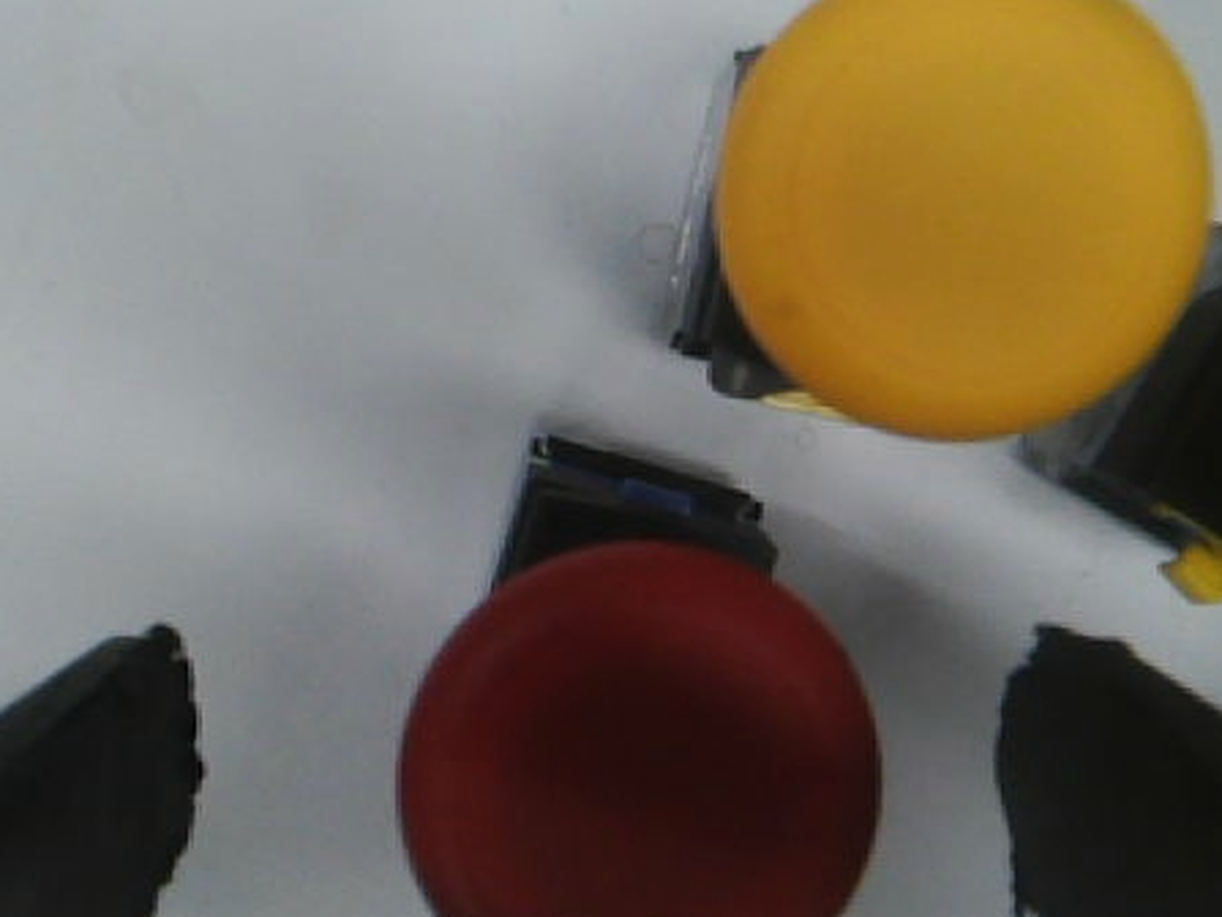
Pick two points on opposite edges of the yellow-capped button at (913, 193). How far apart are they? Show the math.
Actual span: about 3.8 cm
Endpoints: (718, 193), (1209, 193)
Apparent span = 1209 - 718 = 491 px
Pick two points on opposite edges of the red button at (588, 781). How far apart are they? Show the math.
Actual span: about 3.8 cm
Endpoints: (399, 781), (876, 781)
Apparent span = 876 - 399 = 477 px
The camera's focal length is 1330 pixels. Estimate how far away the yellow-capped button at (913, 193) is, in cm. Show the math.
Depth = focal length * actual span / apparent span = 1330 * 3.8 / 491 = 10.3 cm
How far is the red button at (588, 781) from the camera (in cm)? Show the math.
Depth = focal length * actual span / apparent span = 1330 * 3.8 / 477 = 10.6 cm
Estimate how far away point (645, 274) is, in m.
0.177
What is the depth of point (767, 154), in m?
0.103
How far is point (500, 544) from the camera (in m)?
0.177
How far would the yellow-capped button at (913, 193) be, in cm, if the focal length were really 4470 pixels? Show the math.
Depth = focal length * actual span / apparent span = 4470 * 3.8 / 491 = 34.6 cm
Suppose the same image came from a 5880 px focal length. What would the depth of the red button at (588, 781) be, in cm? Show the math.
Depth = focal length * actual span / apparent span = 5880 * 3.8 / 477 = 46.8 cm
